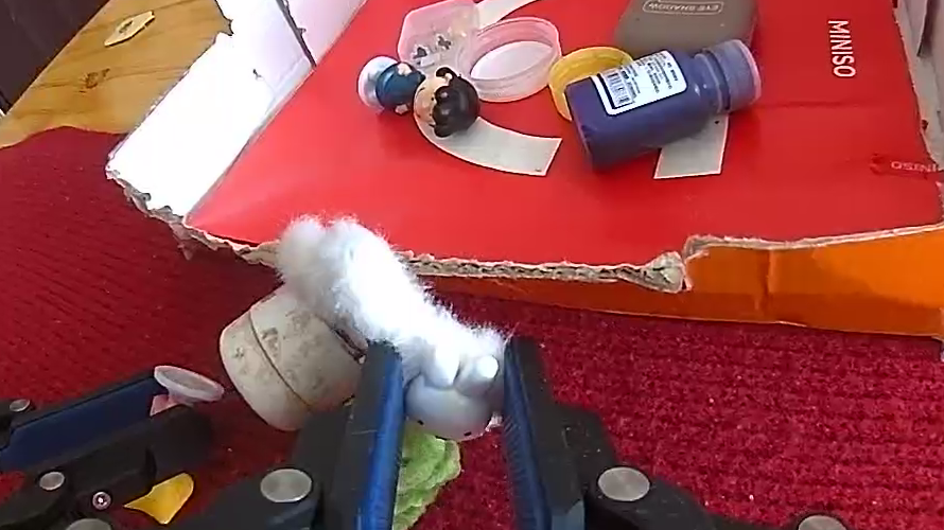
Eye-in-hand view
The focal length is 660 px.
<question>Which way should the wrist shift in the image, right or left, to go from hovering above the bottle @ (626, 110) to hovering above the white plush?</question>
<answer>Left</answer>
<question>Seen from the camera, does reaching the bottle @ (626, 110) from its right put the hand between the white plush and the bottle @ (626, 110)?</question>
<answer>No</answer>
<question>If the image is revealed gradually from the bottom up, which of the white plush or the bottle @ (626, 110) appears last?</question>
<answer>The bottle</answer>
<question>If a loop walks image rows from top to bottom, which of the white plush or the bottle @ (626, 110) does it hit last?</question>
<answer>The white plush</answer>
